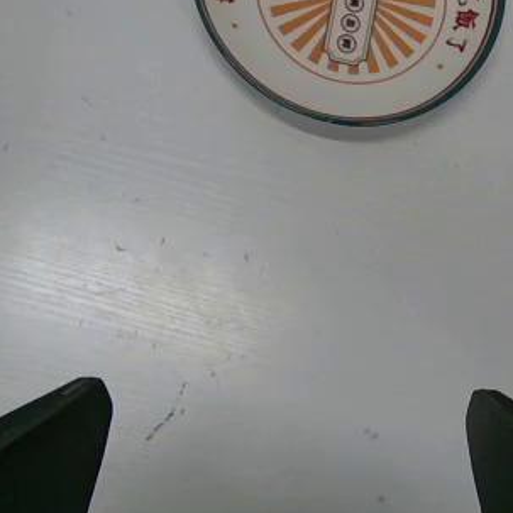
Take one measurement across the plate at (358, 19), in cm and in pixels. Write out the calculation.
True span ≈ 19.3 cm
Edges: (202, 18), (501, 18)
Apparent span = 501 - 202 = 299 px
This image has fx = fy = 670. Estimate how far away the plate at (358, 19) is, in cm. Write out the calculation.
Distance = focal length * true span / apparent span = 670 * 19.3 / 299 = 43.2 cm
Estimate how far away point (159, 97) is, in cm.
41.0
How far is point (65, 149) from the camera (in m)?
0.401
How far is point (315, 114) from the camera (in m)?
0.419
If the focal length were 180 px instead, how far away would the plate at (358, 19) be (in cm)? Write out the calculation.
Distance = focal length * true span / apparent span = 180 * 19.3 / 299 = 11.6 cm
